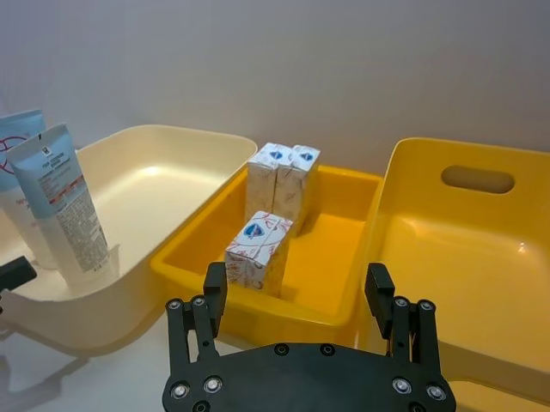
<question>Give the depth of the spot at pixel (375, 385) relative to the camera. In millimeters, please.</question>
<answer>109 mm</answer>
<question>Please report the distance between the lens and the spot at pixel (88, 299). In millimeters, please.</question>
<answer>261 mm</answer>
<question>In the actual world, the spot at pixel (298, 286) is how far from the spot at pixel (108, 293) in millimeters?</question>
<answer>188 mm</answer>
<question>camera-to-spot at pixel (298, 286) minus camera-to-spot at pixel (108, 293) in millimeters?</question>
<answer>99 mm</answer>
